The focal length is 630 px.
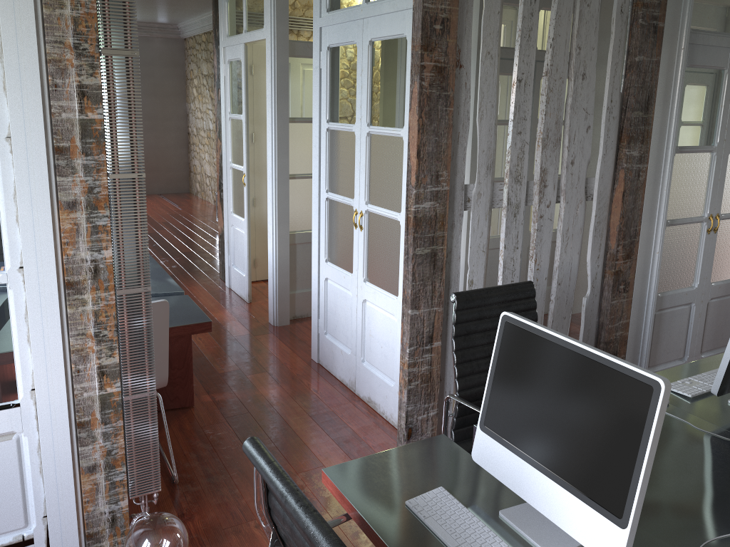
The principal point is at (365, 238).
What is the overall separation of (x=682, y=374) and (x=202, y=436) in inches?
91.4

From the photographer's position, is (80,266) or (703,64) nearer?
(80,266)

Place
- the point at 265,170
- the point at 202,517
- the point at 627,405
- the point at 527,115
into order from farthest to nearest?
the point at 265,170
the point at 527,115
the point at 202,517
the point at 627,405

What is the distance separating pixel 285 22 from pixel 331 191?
1430 mm

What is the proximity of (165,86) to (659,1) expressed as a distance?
979cm

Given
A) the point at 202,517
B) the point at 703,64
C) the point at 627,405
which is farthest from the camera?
the point at 703,64

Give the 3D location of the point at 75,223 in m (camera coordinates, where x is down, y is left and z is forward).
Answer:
(-0.05, 0.95, 2.08)

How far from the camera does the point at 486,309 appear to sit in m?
2.52

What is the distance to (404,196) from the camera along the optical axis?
3.18m

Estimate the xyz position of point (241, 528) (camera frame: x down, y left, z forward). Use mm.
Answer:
(1207, 513, 2620)

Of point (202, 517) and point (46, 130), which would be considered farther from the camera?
point (202, 517)

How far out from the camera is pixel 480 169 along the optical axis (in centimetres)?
280

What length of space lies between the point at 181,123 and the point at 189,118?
0.22 meters

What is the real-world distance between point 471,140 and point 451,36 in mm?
2033

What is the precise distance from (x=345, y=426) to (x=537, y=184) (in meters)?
1.65

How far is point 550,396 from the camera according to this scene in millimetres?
1491

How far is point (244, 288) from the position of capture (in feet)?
18.3

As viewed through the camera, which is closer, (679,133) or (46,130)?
(46,130)

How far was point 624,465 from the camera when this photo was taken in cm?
131

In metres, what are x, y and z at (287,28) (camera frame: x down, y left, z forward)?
(-1.51, 0.56, 4.54)

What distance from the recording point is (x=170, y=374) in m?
3.56

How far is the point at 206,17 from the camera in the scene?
963cm

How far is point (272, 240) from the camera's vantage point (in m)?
4.83
